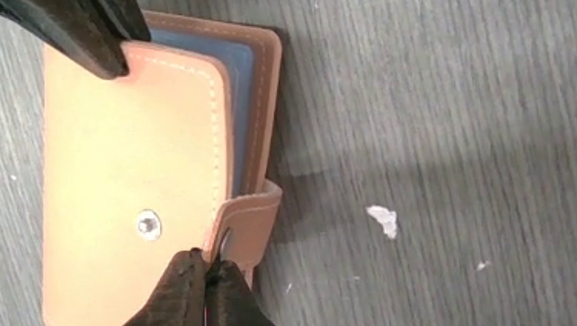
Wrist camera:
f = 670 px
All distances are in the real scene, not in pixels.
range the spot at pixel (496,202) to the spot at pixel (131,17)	100 millimetres
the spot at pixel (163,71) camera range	160 millimetres
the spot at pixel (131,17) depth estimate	159 millimetres
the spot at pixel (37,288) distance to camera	243 millimetres
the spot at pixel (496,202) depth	171 millimetres
